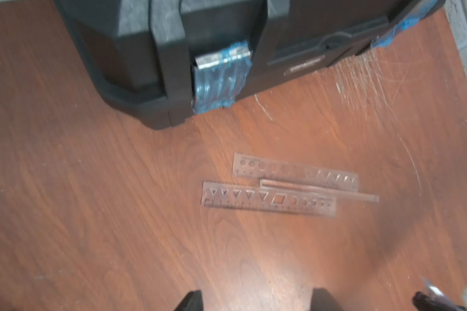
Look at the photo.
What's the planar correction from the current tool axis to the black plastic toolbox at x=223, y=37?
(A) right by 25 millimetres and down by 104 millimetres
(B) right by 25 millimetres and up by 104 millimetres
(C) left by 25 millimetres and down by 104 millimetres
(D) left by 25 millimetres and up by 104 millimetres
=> D
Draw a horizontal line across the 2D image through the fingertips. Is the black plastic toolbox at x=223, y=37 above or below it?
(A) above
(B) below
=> A
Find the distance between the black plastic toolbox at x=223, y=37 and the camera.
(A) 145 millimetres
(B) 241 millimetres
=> A
